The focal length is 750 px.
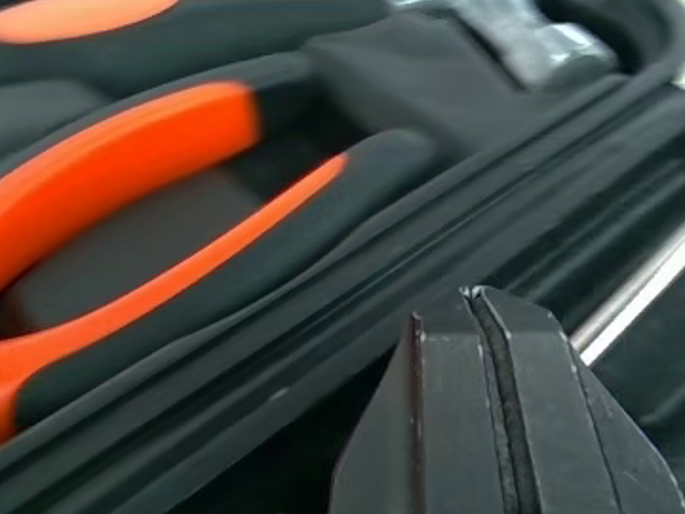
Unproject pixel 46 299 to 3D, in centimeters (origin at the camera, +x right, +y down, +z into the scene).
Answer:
(-4.5, 0.7, 12.0)

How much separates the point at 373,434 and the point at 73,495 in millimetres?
42

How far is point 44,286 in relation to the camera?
12.2 cm

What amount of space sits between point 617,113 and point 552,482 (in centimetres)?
9.1

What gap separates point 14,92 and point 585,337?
11.0 centimetres

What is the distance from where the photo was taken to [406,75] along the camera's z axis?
0.14m

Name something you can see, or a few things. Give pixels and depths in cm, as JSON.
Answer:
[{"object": "hammer", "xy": [430, 0], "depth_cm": 16.9}]

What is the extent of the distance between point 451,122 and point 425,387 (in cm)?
7.6

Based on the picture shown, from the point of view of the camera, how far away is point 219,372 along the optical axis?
9.9 cm

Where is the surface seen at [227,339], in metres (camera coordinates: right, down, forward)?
(-0.015, 0.011, 0.103)

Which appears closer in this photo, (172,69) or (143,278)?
(143,278)

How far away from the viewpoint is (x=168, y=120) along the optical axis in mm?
136

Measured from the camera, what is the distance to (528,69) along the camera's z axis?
15.0 centimetres

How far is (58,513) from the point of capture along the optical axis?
3.48 inches

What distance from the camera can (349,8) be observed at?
0.540 ft

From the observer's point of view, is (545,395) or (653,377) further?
(653,377)

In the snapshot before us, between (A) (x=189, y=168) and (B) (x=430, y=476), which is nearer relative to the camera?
(B) (x=430, y=476)

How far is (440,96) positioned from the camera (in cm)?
14.0
